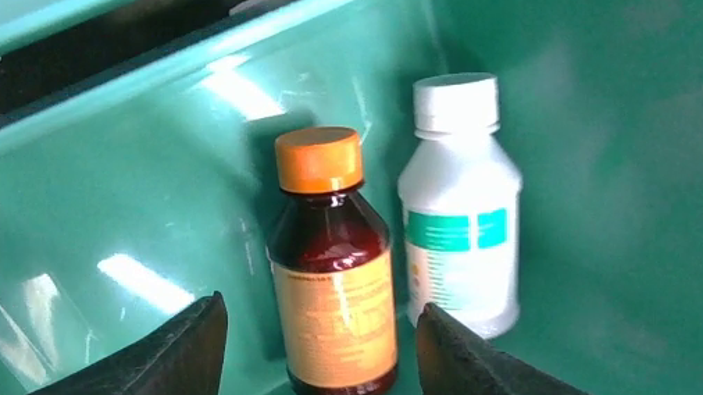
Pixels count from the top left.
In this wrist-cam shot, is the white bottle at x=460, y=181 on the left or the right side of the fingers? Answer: Relative to the gripper, the white bottle at x=460, y=181 is on the right.
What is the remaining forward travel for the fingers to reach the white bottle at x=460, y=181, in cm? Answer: Moving straight along its axis, the tool tip reaches the level of the white bottle at x=460, y=181 after 6.0 cm.
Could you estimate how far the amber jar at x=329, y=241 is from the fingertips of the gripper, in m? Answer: The gap from the gripper tips to the amber jar at x=329, y=241 is around 0.037 m.
